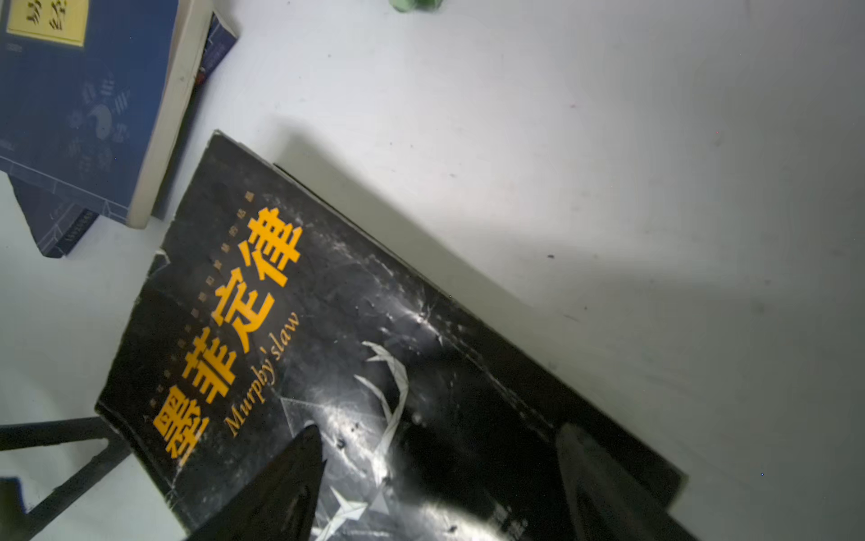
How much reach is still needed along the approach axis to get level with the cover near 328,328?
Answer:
35mm along the approach axis.
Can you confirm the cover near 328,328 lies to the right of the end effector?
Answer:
No
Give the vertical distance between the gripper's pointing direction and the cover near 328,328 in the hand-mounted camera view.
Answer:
14mm up.
